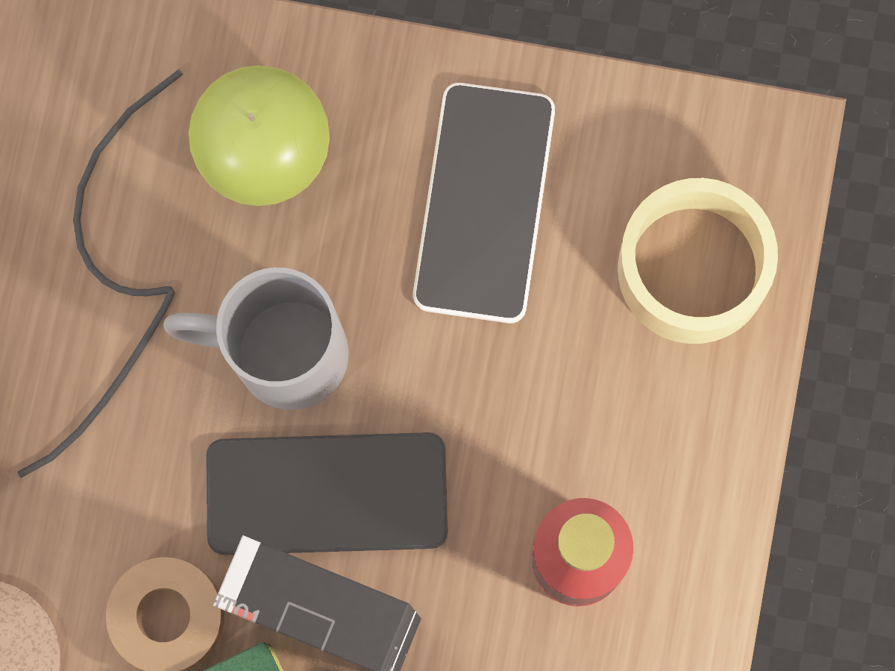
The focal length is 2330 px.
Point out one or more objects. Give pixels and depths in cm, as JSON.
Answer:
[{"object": "phone", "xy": [484, 203], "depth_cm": 142.4}]

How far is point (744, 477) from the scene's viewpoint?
140.1 centimetres

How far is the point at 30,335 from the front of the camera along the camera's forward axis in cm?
142.6

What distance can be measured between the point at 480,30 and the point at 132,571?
100.7 cm

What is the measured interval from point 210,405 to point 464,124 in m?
0.232

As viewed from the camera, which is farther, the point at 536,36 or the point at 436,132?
the point at 536,36

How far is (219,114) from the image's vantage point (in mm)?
1370

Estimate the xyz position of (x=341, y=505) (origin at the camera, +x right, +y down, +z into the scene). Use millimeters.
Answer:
(-64, 102, 1396)

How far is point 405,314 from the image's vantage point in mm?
1423

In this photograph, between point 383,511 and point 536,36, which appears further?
point 536,36

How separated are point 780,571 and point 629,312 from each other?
0.811 metres

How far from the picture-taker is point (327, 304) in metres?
1.332

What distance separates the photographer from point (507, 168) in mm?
1428

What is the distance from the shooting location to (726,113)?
1.438 meters

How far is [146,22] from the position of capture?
57.36 inches

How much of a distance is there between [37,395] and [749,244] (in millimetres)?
444

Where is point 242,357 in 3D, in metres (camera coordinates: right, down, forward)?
(-0.125, 0.013, 1.417)
